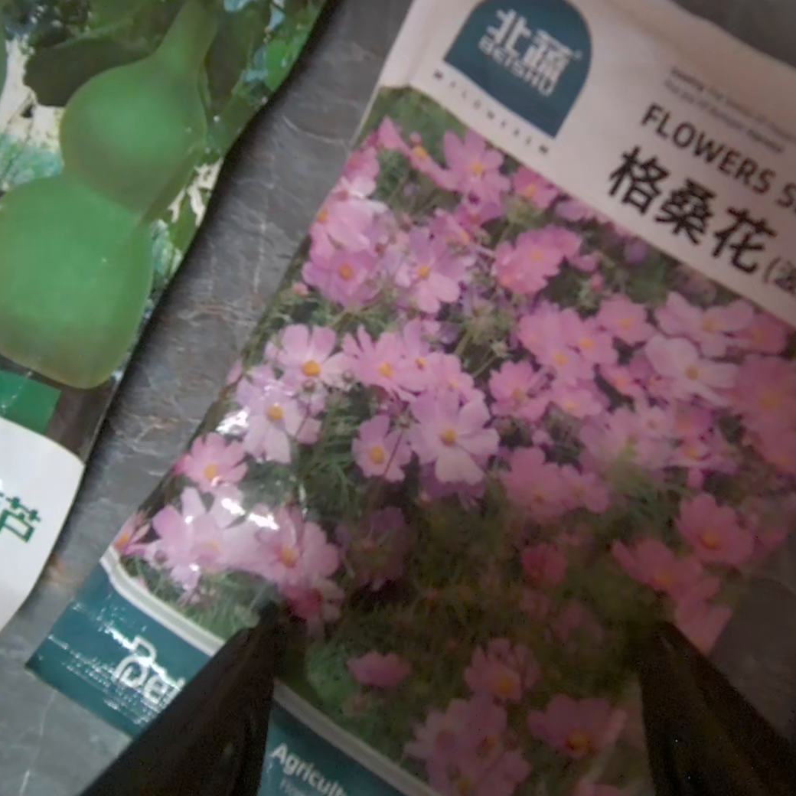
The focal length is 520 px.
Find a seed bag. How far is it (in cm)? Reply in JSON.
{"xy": [526, 425], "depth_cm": 9.6}
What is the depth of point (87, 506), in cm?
10.7
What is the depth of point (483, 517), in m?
0.096
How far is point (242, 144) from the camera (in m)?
0.108
